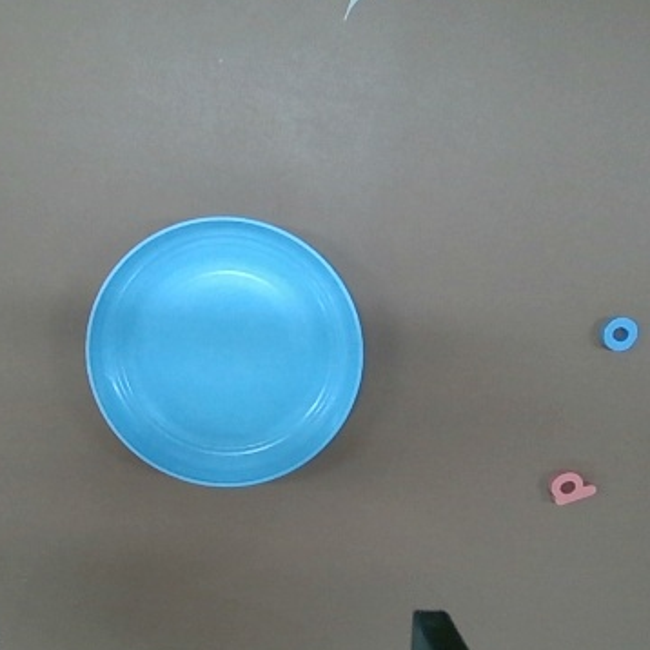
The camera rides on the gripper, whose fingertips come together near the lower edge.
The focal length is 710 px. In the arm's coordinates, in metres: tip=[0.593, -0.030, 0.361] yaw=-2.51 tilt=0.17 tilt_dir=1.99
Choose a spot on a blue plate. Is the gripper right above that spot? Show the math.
Blue plate: at (222, 329)
Spot straight below the gripper: (253, 319)
Gap right in the picture ≈ -0.023 m
Gap up in the picture ≈ -0.008 m
Picture right, in the arm's axes = (cos(yaw), sin(yaw)) = (cos(-2.51), sin(-2.51)) = (-0.807, -0.590)
Picture up, in the arm's axes = (-sin(yaw), cos(yaw)) = (0.590, -0.807)
Move = gap right * picture right + gap up * picture up = -0.023 * (-0.807, -0.590) + (-0.008) * (0.590, -0.807) = (0.014, 0.020) m
Goal = tip + move = (0.593, -0.030) + (0.014, 0.020) = (0.607, -0.010) m
Distance to move = sqrt(0.014^2 + 0.020^2) = 0.024 m
Lined up (within 0.02 m)? 0.024 >= 0.02, so no
